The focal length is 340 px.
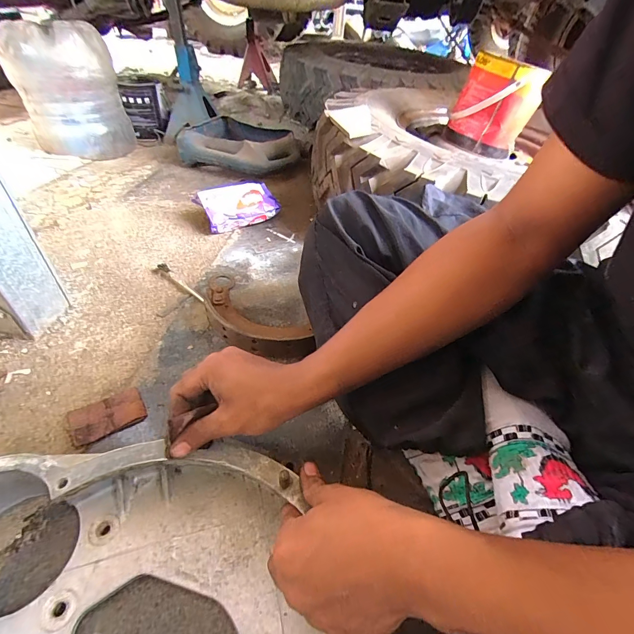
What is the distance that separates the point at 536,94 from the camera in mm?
624

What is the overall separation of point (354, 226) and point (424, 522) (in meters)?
0.303

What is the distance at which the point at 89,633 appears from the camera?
0.912 feet

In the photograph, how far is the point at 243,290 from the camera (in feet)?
1.935

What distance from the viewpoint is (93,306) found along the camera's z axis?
525 millimetres

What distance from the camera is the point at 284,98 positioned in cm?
126.7

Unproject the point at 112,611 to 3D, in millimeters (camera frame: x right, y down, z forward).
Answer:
(-174, 250, 288)

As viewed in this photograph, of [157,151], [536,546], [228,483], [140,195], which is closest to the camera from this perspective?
[536,546]

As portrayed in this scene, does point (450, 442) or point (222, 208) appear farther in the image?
point (222, 208)

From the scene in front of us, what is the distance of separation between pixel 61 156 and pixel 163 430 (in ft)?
2.825

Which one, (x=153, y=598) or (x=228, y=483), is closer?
(x=153, y=598)

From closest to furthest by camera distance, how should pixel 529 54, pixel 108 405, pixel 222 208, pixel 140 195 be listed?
1. pixel 108 405
2. pixel 222 208
3. pixel 140 195
4. pixel 529 54

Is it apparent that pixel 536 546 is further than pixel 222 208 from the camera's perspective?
No

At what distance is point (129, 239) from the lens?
0.667 m

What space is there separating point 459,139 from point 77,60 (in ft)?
2.873

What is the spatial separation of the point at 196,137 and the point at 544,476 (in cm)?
97.3

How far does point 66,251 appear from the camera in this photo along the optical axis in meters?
0.617

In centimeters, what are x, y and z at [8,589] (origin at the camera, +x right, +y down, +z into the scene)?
(-26.6, 23.5, 29.2)

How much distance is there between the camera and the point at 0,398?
40.9cm

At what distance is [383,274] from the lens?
1.220ft

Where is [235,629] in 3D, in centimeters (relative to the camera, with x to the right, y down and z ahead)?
(-6.9, 26.3, 28.5)

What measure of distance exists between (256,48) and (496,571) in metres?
1.823

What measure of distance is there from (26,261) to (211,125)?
732 mm
